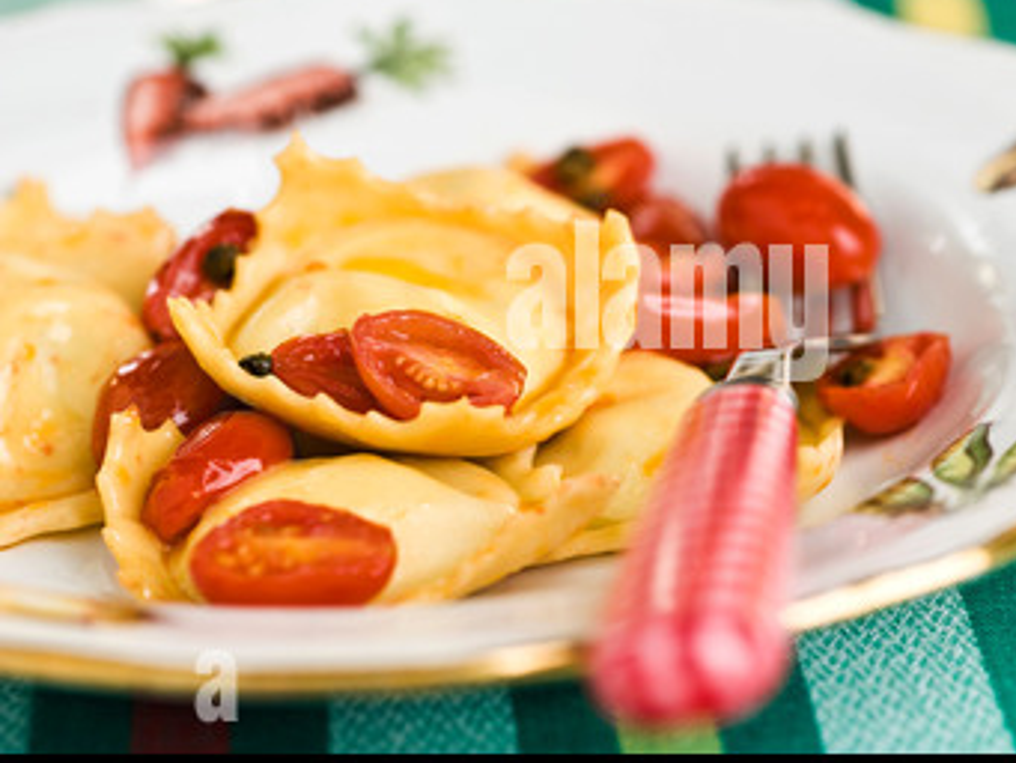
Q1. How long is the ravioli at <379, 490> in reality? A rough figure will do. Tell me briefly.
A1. About 83mm, I think.

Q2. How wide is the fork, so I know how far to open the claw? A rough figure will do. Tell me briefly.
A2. Probably around 23mm.

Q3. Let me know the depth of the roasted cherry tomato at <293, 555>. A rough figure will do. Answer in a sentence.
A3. Its depth is about 457mm.

